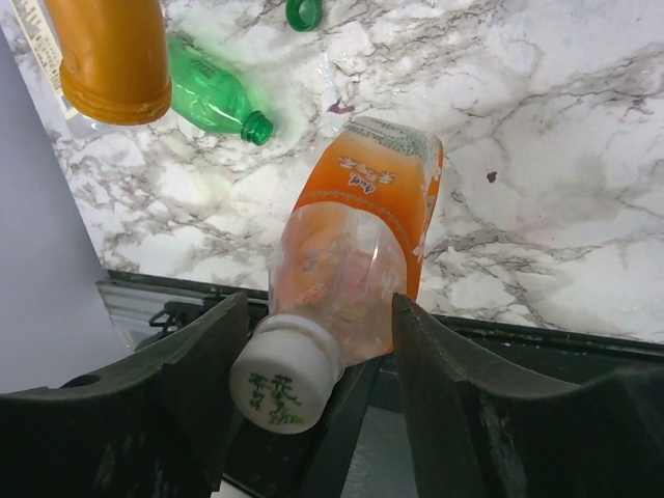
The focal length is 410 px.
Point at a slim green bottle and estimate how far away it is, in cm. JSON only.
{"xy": [211, 99], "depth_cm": 37.6}
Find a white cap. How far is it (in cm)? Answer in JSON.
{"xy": [282, 378], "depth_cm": 11.2}
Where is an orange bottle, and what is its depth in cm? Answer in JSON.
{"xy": [114, 67], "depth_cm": 7.3}
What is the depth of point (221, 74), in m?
0.39
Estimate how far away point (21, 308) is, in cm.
64.3
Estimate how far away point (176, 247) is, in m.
0.58
